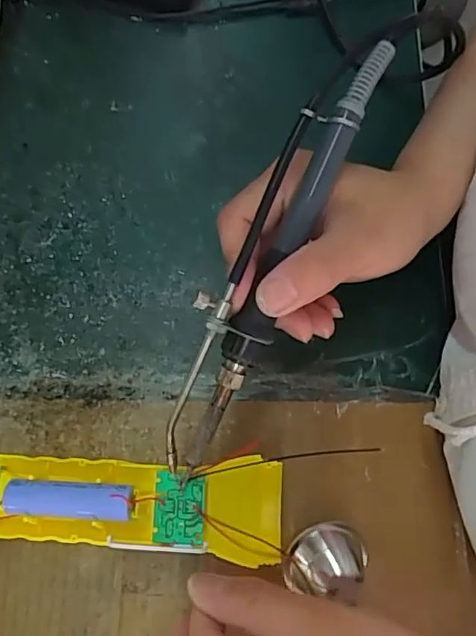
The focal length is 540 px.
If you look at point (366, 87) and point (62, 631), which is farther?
point (62, 631)

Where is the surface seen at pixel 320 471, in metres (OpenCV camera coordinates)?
(0.044, 0.084, 0.292)

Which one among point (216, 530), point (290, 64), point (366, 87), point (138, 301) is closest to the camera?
point (366, 87)

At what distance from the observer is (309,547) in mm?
260

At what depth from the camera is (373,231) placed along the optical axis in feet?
0.784

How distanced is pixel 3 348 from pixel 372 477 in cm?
22.3

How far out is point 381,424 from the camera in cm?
30.0

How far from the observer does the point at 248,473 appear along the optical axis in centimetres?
26.5

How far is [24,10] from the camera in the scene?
0.353 metres

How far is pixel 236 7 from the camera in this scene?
14.50 inches

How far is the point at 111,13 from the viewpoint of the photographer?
363 mm

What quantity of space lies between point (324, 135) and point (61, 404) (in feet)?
0.644

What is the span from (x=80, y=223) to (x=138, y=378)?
10.5cm

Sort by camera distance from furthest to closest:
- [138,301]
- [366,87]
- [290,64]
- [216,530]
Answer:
[290,64]
[138,301]
[216,530]
[366,87]

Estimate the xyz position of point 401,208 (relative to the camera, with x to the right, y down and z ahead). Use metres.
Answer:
(0.074, -0.049, 0.251)

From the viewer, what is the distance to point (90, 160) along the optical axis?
34.3cm

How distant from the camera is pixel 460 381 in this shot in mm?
260

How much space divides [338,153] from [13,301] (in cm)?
20.5

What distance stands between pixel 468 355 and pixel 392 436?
0.206 feet

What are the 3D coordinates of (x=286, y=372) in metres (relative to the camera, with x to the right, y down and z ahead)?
(0.028, 0.032, 0.314)

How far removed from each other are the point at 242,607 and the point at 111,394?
0.142 meters

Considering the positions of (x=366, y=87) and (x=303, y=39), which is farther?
(x=303, y=39)
